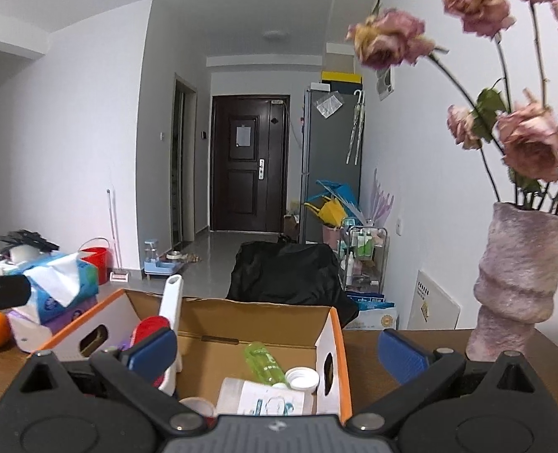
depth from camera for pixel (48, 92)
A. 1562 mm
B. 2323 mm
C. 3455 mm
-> B.
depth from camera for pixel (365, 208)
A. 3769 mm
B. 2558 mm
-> B.
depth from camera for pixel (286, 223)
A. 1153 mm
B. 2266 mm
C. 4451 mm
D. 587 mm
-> C.
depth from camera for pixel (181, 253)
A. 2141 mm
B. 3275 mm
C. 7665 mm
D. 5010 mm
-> B.
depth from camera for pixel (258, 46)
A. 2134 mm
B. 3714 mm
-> B.
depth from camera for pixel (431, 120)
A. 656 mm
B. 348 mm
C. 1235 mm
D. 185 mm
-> C.
